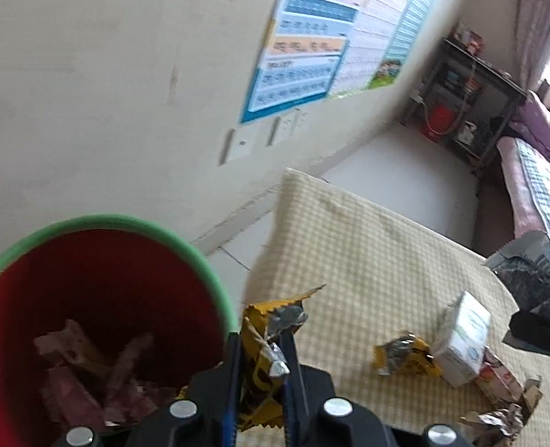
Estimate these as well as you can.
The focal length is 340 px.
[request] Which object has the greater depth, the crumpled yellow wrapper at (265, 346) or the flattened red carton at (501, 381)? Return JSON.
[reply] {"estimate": "flattened red carton"}
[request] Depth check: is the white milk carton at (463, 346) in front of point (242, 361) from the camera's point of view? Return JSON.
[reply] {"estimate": false}
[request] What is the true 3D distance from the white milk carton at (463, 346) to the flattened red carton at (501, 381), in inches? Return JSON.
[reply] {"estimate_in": 2.7}
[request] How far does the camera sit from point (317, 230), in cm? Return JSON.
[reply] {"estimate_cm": 42.1}
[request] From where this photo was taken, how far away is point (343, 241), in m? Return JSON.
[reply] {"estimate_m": 0.421}
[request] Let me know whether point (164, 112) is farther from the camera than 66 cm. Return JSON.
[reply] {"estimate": false}
